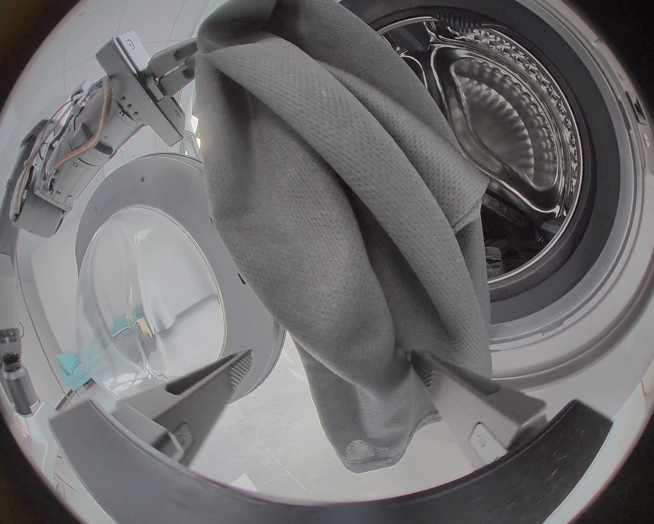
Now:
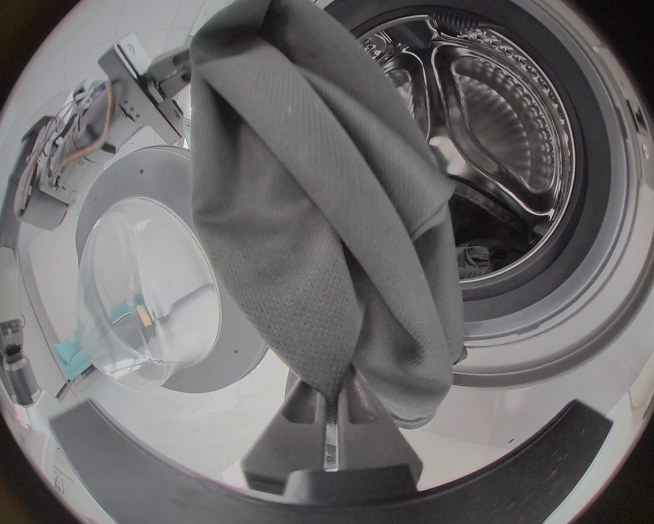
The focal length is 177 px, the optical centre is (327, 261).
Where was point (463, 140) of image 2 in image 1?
[467, 141]
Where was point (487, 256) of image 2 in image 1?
[499, 256]
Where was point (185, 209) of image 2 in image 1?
[189, 216]
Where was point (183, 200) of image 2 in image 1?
[187, 207]
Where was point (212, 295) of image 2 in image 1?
[216, 306]
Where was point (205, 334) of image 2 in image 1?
[209, 348]
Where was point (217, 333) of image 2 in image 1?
[222, 346]
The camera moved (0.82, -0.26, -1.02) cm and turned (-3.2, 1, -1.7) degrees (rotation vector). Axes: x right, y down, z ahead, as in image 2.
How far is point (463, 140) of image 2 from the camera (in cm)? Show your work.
Match in image 1: (467, 141)
Lens distortion: too large to triangulate
Depth by eye ≈ 23.0 cm
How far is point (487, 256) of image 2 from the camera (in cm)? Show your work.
Match in image 1: (499, 256)
Lens distortion: too large to triangulate
Depth by eye ≈ 20.3 cm
